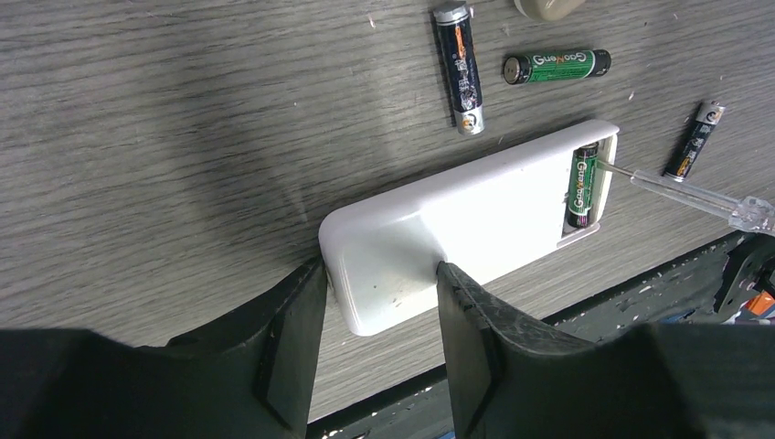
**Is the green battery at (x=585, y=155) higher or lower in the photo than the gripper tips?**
higher

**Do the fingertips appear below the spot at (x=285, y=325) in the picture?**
no

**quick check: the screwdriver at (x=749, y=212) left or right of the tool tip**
right

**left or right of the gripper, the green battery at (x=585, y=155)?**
right

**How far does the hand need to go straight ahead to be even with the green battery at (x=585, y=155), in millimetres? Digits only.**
43

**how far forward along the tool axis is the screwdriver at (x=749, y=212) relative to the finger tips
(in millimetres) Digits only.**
10

